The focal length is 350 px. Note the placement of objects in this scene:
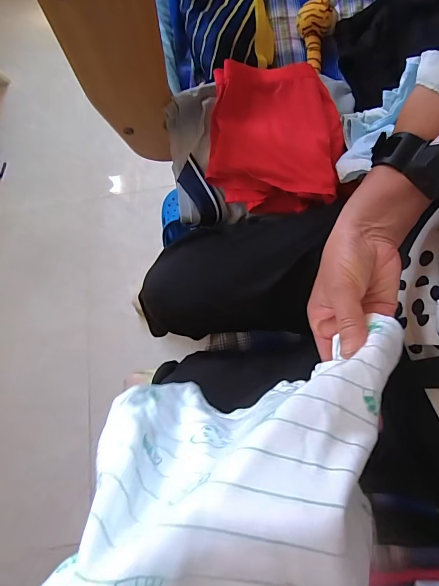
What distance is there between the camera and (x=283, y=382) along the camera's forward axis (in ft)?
0.943

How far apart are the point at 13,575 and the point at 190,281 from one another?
87.2 cm

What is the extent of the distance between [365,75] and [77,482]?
3.390 feet

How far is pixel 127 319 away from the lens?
981mm

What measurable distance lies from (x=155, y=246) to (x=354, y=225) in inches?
29.32

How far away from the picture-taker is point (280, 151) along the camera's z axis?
0.446m

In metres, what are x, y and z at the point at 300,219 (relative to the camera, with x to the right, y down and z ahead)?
(0.107, -0.099, 0.424)

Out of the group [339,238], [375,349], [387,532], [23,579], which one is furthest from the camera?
[23,579]

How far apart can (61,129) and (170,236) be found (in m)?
0.575

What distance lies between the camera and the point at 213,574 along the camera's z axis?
15.8 cm

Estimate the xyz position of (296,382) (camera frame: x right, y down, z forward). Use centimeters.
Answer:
(6.5, 6.6, 28.6)

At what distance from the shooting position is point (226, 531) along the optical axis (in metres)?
0.158

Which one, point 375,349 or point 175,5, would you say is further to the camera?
point 175,5

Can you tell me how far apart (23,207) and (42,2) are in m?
0.803

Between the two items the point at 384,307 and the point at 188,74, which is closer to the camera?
the point at 384,307

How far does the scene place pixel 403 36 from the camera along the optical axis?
1.437ft

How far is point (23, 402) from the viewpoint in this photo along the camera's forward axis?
0.990 m

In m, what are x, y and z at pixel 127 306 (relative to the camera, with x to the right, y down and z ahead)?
(-0.219, 0.013, 0.977)

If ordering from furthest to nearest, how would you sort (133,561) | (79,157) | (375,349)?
1. (79,157)
2. (375,349)
3. (133,561)

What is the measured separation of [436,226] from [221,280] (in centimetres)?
23.9

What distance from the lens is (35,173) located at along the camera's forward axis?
1101 mm

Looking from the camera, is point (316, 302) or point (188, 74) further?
point (188, 74)

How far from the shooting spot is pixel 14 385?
3.280 ft
